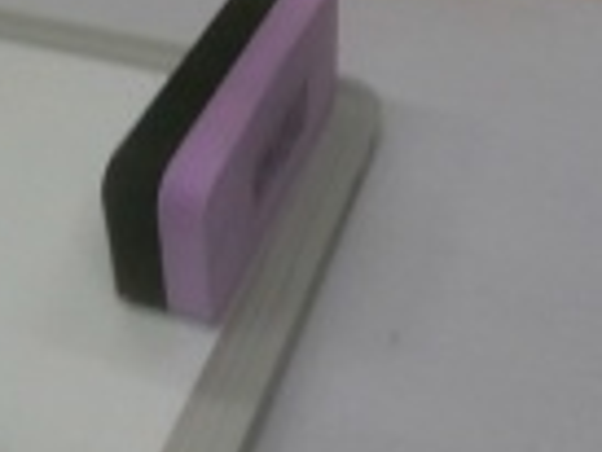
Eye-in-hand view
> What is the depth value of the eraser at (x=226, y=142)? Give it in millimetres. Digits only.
238
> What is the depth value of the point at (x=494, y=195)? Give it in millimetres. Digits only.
312
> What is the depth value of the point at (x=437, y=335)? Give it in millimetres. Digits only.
271
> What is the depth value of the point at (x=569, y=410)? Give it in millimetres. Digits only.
256
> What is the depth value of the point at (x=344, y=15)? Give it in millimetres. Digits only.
388
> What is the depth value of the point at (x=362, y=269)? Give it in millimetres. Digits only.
287
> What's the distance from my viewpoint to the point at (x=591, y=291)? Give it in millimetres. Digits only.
285
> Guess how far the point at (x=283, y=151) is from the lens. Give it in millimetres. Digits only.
280
